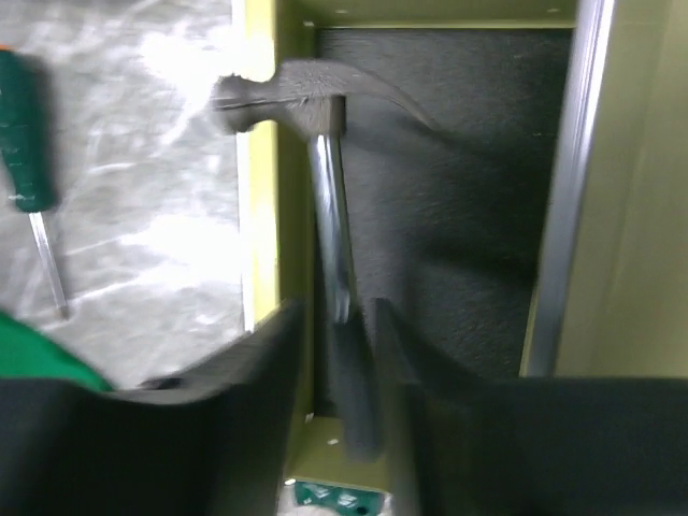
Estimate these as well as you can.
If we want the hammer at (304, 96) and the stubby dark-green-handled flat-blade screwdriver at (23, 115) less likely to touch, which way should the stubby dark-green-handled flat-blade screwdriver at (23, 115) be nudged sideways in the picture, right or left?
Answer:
left
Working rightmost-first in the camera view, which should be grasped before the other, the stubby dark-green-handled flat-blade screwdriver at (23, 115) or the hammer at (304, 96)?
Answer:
the hammer
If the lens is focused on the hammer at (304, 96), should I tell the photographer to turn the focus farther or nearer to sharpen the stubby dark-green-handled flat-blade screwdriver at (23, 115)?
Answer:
farther
